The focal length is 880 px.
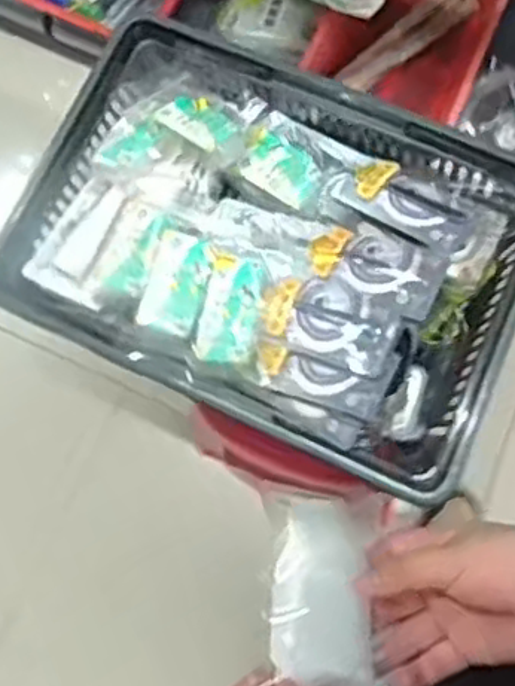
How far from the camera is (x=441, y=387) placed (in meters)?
0.829

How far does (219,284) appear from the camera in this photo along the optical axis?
2.564ft

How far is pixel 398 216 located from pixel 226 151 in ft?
0.563

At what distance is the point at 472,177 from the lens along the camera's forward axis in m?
0.831

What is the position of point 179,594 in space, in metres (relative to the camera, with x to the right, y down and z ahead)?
(-0.123, 0.398, 1.556)

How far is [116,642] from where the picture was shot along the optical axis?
1554 mm

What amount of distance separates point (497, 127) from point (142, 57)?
2.181 ft

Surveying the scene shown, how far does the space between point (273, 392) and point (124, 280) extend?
0.168 meters

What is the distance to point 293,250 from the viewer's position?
0.790 m

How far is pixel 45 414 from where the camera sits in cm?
158.8

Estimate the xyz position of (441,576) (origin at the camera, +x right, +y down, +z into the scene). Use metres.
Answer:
(0.104, 0.127, 0.518)

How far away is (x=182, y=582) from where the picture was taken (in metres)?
1.560

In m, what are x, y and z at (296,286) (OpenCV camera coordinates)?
(0.035, -0.052, 0.773)

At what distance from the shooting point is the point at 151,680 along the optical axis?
1544mm

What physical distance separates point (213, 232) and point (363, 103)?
0.636ft

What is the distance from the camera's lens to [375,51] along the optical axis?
4.535 feet
